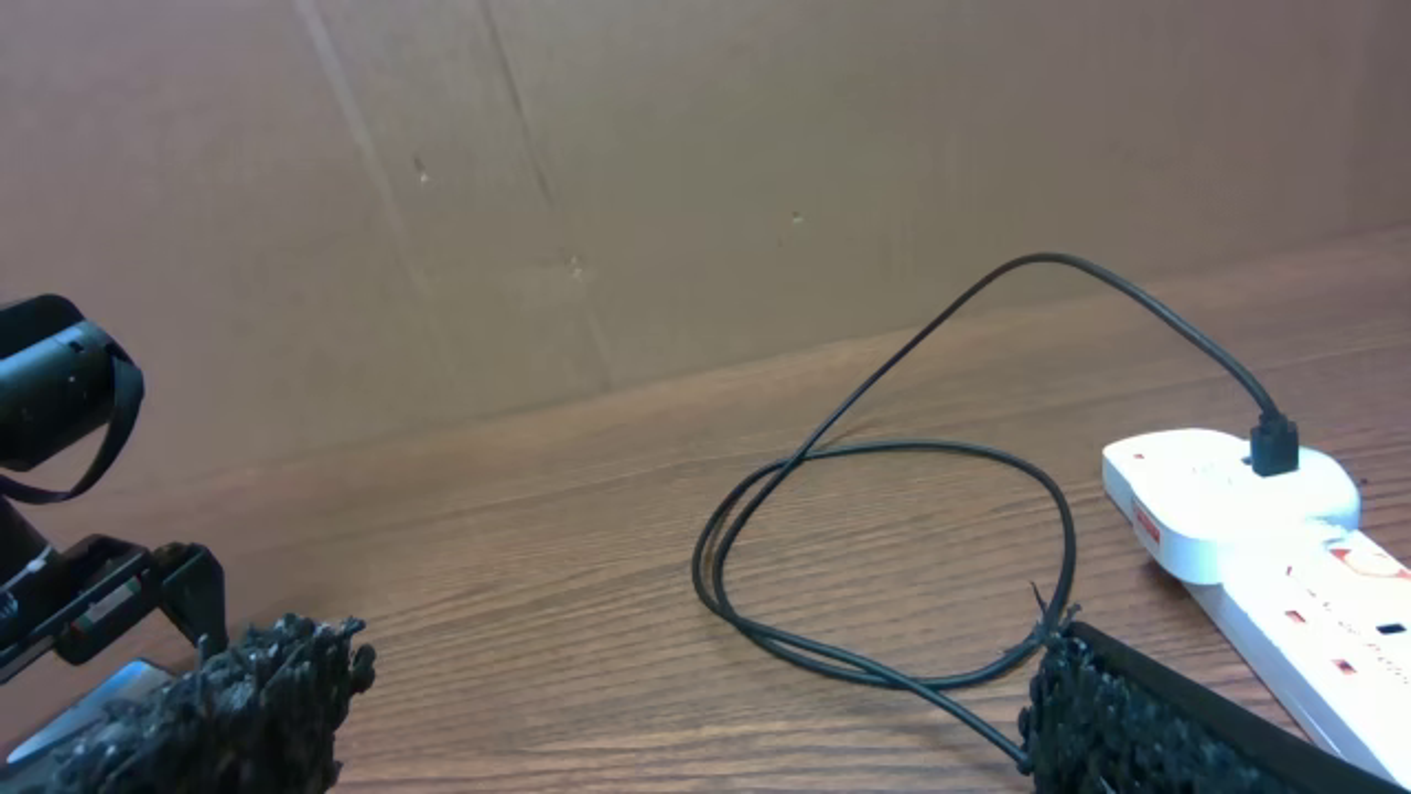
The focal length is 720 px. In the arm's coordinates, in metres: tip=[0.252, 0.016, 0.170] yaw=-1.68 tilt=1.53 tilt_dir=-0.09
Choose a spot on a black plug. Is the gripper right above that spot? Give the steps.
Black plug: at (1275, 433)
Where the gripper would land: below the image
Offset right in the image ≈ 0.191 m
Offset up in the image ≈ 0.162 m
Image right, in the arm's axes = (cos(yaw), sin(yaw)) = (cos(-1.68), sin(-1.68)) = (-0.109, -0.994)
Image up, in the arm's axes = (-sin(yaw), cos(yaw)) = (0.994, -0.109)
Move = offset right × image right + offset up × image up = 0.191 × (-0.109, -0.994) + 0.162 × (0.994, -0.109) = (0.140, -0.208) m
Target = tip + move = (0.252, 0.016) + (0.140, -0.208) = (0.392, -0.192) m
Distance to move = √(0.140² + (-0.208)²) = 0.251 m
Lined up (within 0.02 m)? 0.251 ≥ 0.02, so no
